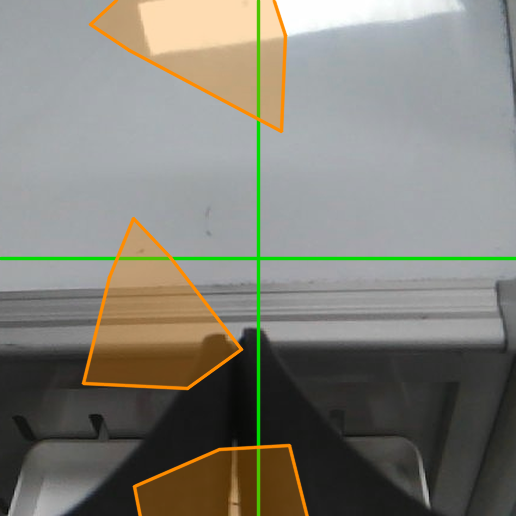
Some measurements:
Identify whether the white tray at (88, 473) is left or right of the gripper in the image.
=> Left.
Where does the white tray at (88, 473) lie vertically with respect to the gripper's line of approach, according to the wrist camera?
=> 16.9 cm down.
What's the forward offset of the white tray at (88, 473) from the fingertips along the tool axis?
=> 15.0 cm.
